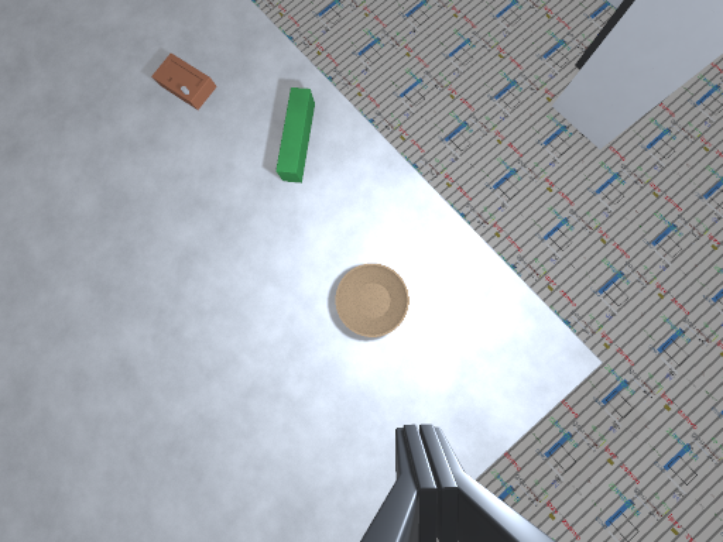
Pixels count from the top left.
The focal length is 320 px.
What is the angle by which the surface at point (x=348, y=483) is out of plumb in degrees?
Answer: 90
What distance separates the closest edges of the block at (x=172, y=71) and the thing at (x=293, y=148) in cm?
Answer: 15
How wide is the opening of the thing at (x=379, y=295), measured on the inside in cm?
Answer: 10
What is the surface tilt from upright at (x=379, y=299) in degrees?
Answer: 90
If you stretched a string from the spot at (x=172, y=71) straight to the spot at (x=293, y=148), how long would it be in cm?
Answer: 28
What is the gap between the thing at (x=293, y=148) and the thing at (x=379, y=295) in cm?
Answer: 17
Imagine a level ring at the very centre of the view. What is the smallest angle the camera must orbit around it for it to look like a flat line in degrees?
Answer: 81
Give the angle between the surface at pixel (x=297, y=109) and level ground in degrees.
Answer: 0
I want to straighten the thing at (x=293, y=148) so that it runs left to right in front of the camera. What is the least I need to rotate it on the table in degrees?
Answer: 83
